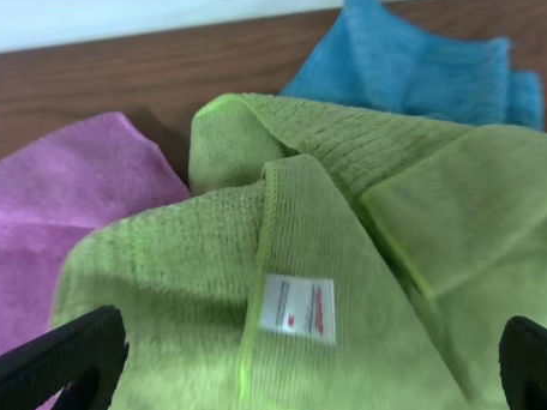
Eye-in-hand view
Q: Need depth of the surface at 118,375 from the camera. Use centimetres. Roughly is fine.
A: 10 cm
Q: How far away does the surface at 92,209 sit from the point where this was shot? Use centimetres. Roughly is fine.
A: 21 cm
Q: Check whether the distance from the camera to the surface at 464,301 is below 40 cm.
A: yes
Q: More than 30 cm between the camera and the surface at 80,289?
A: no
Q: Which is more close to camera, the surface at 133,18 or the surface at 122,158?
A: the surface at 122,158
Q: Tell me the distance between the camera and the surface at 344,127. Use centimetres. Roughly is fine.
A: 21 cm
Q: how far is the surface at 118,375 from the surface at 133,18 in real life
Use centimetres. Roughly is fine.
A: 27 cm
